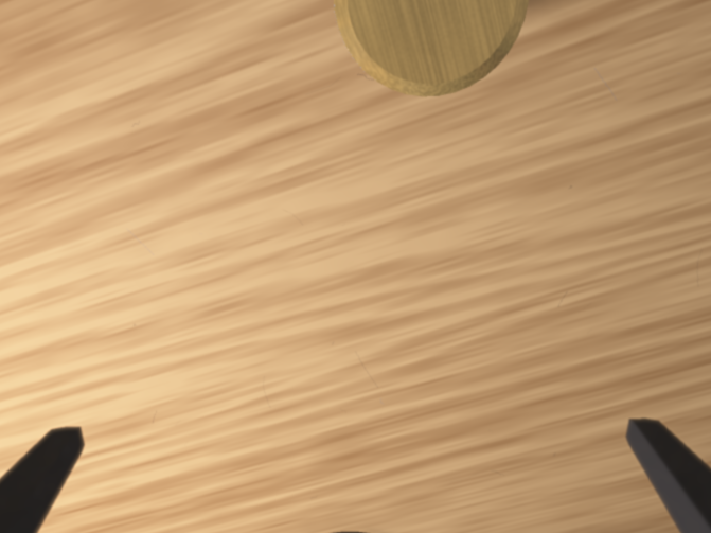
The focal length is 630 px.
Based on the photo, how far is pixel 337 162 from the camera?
0.321 metres

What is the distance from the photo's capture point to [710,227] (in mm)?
327

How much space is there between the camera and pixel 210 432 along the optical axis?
388mm

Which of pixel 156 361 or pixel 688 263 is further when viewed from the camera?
pixel 156 361

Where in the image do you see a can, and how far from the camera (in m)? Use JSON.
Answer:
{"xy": [429, 30], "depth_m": 0.170}

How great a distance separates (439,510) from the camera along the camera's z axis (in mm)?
405

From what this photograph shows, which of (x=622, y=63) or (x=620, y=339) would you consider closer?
(x=622, y=63)

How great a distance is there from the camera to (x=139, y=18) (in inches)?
11.74

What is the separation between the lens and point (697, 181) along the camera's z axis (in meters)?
0.318

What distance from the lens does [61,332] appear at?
1.197 ft

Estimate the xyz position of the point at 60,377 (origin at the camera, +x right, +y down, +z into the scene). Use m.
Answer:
(-0.176, 0.067, 0.377)

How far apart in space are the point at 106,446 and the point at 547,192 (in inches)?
12.00

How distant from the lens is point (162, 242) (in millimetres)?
341

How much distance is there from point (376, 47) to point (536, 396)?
0.260m

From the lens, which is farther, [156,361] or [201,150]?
[156,361]

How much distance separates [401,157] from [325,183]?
0.041 meters

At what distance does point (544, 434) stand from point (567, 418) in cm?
1.8

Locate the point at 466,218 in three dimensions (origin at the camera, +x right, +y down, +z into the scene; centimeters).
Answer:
(5.8, -2.5, 33.0)
